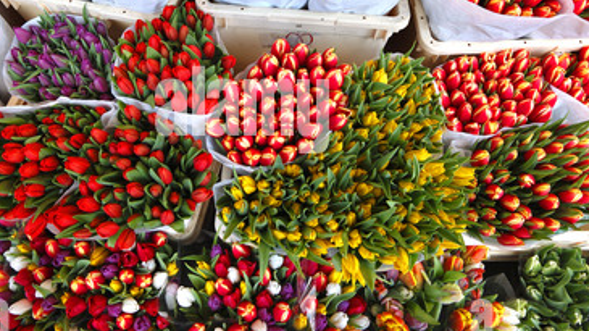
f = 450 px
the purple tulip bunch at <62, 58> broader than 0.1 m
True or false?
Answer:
True.
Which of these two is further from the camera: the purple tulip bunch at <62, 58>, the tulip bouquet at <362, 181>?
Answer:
purple tulip bunch
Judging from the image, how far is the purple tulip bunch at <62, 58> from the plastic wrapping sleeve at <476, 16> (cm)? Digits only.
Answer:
83.0
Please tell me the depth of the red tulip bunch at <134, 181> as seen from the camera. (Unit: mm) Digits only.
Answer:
734
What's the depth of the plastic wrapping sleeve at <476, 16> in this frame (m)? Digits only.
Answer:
0.893
